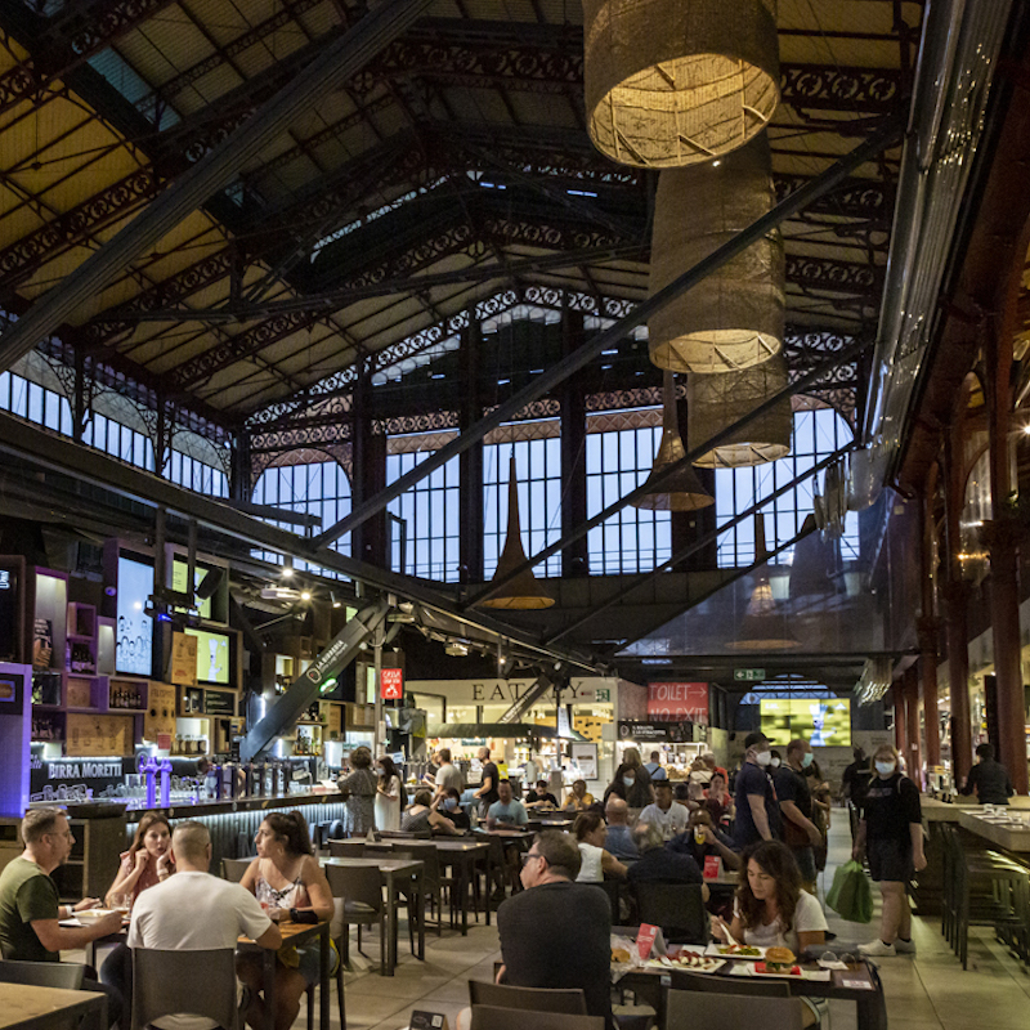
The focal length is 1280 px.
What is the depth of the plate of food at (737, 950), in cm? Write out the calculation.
Opposite edges: (705, 949), (763, 953)
Real size ≈ 22.7 cm
Size in pixels = √((763 - 705)² + (953 - 949)²) = 58 px
Depth = focal length · real size / size in pixels = 1280 · 22.7 / 58 = 501.0 cm
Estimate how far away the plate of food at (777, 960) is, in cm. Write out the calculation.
Opposite edges: (753, 969), (801, 971)
Real size ≈ 17.4 cm
Size in pixels = √((801 - 753)² + (971 - 969)²) = 48 px
Depth = focal length · real size / size in pixels = 1280 · 17.4 / 48 = 464.0 cm
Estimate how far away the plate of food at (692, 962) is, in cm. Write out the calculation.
Opposite edges: (650, 959), (719, 968)
Real size ≈ 25.7 cm
Size in pixels = √((719 - 650)² + (968 - 959)²) = 70 px
Depth = focal length · real size / size in pixels = 1280 · 25.7 / 70 = 469.9 cm
